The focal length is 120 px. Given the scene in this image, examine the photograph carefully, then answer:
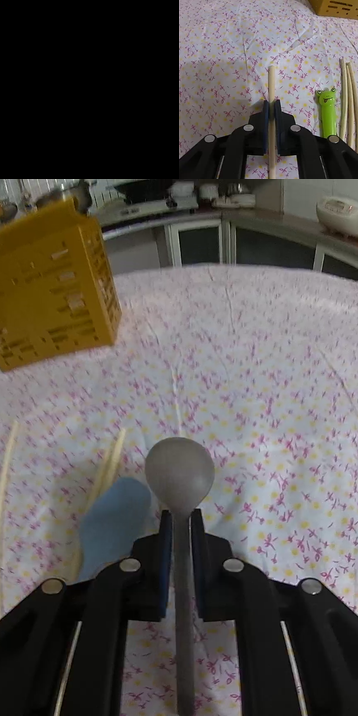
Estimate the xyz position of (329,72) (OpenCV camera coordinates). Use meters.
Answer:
(0.076, -0.019, 0.142)

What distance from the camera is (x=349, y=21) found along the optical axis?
0.170 m

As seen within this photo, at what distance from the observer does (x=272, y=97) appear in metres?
0.132

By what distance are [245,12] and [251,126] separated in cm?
17.4

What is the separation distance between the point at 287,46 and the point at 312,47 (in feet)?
0.114

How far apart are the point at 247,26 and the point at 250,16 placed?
0.071 feet

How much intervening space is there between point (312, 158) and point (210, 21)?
21.6 centimetres

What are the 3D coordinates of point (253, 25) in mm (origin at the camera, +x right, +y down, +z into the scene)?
(-22, -90, 160)

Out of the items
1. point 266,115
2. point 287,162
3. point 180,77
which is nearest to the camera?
point 266,115

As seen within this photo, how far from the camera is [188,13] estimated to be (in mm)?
176

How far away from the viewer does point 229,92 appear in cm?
13.5

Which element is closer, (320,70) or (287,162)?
(287,162)

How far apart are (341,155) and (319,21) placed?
7.51 inches

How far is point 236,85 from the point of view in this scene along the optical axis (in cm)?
13.8

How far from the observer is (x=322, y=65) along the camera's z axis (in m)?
0.145

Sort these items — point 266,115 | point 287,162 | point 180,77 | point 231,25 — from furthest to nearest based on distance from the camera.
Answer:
point 231,25, point 180,77, point 287,162, point 266,115

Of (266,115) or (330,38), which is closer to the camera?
(266,115)

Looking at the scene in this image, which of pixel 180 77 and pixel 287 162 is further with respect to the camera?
pixel 180 77

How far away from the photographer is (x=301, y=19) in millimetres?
165

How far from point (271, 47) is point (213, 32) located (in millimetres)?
93

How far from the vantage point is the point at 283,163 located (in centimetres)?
11.6

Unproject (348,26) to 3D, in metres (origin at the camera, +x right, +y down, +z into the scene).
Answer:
(0.141, -0.107, 0.166)

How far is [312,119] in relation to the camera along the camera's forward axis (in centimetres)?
12.8
